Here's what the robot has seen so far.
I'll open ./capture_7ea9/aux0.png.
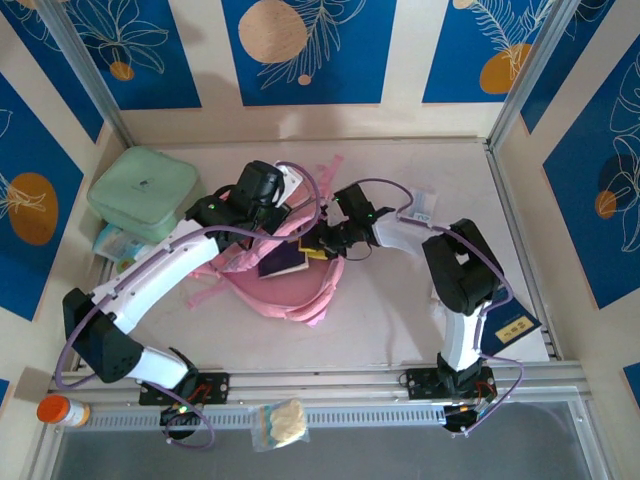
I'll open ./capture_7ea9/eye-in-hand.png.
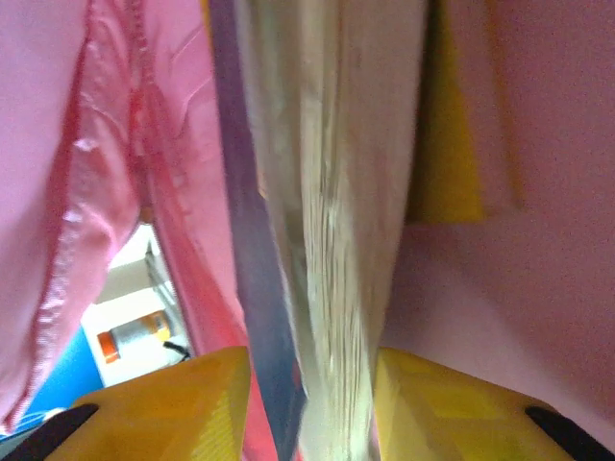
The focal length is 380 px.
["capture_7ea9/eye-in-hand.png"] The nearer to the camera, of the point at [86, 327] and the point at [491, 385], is the point at [491, 385].
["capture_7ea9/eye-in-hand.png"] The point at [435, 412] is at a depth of 6.3 centimetres.
